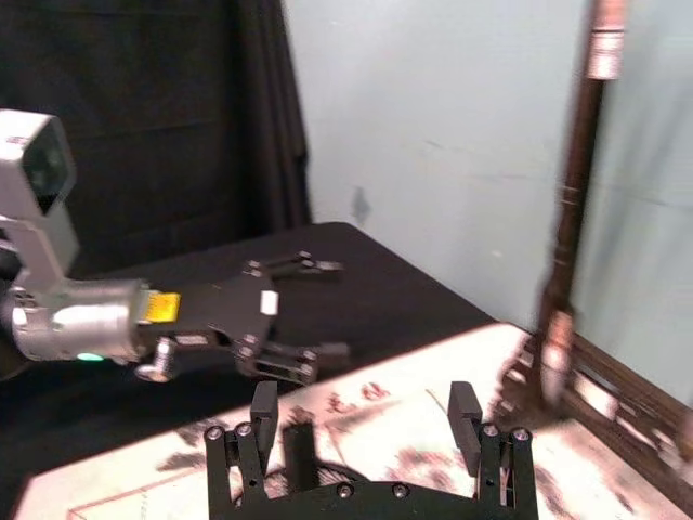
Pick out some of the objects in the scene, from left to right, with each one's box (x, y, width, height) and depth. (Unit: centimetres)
- black curtain: [0, 0, 310, 274], 80.1 cm
- white printed mat: [15, 324, 673, 196], 36.6 cm
- dark metal pole: [520, 0, 106, 406], 20.2 cm

